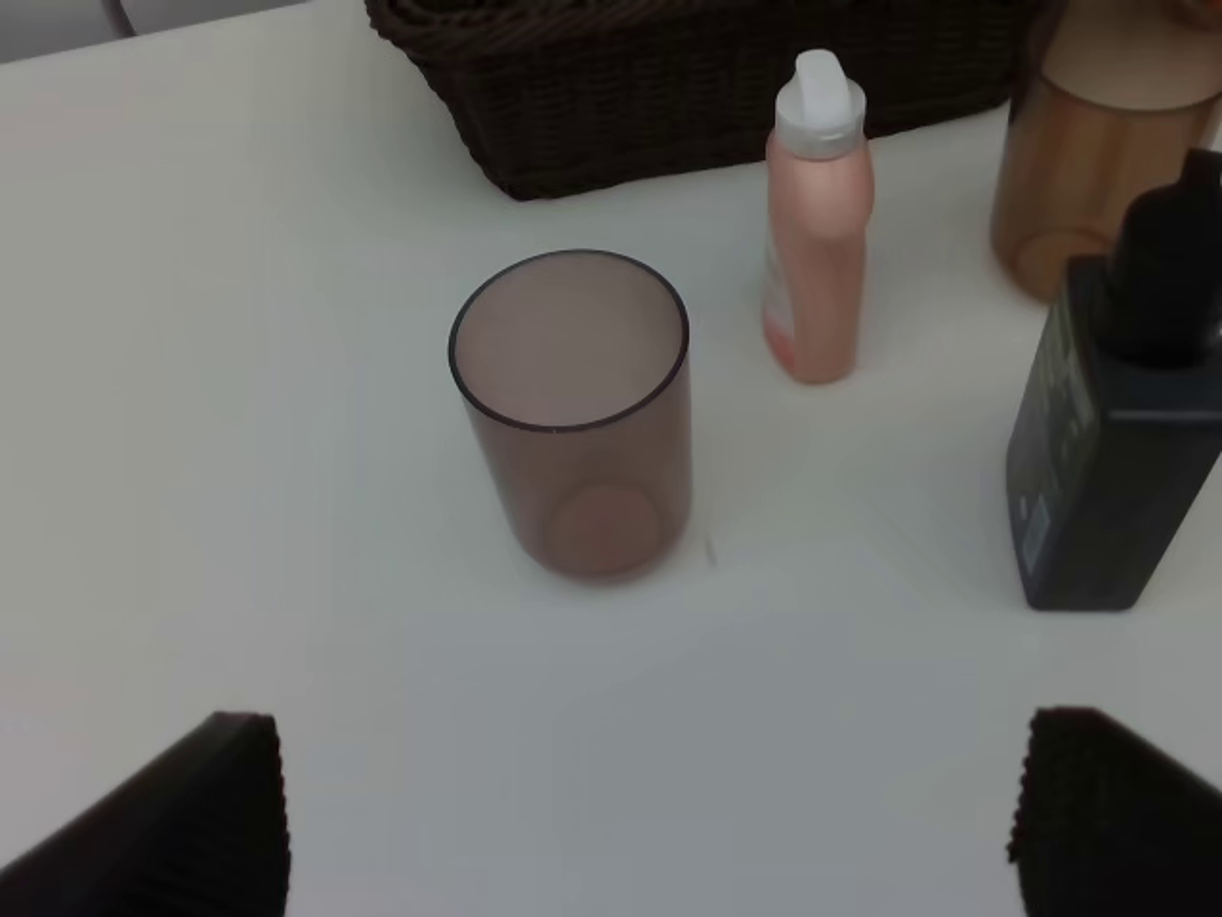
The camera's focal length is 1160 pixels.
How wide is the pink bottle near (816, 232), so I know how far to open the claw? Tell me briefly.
I'd say 3.3 cm.
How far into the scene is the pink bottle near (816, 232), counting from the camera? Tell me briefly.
Its depth is about 38.5 cm.
